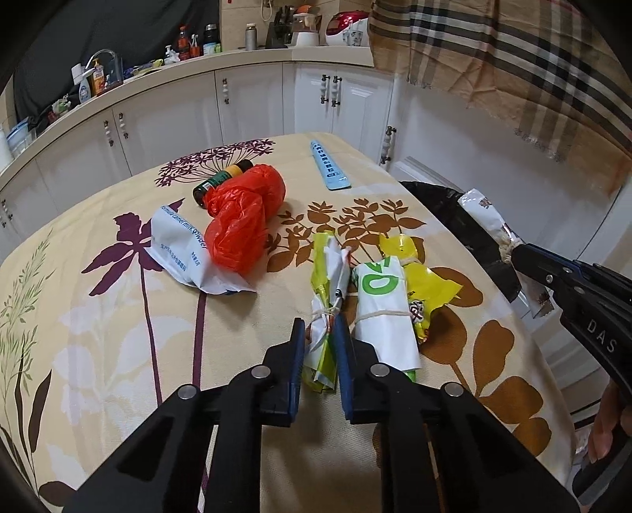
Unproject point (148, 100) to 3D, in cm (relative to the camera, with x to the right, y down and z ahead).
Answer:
(-65.4, -62.9, 58.5)

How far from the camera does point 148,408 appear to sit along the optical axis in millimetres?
94

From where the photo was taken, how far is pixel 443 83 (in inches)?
12.88

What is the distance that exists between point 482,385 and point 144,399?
20.2cm

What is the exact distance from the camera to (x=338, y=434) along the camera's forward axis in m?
0.098

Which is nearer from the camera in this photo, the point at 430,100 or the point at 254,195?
the point at 254,195

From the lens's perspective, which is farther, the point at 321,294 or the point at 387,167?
the point at 387,167

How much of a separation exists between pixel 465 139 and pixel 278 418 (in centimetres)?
57.7

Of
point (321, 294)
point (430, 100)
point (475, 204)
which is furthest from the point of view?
point (430, 100)

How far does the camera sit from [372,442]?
95mm

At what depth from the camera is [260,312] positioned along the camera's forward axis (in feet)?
0.468

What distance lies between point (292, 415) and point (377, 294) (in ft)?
0.243

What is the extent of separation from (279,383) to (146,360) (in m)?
0.102

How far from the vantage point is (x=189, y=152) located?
0.856 metres

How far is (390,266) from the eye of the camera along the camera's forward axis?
0.132 m

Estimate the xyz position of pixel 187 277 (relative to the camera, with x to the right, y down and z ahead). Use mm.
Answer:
(-86, 8, 141)

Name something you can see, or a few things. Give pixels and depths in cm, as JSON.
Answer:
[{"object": "flowered desk", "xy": [119, 316], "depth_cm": 12.9}]

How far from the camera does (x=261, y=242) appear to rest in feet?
0.521
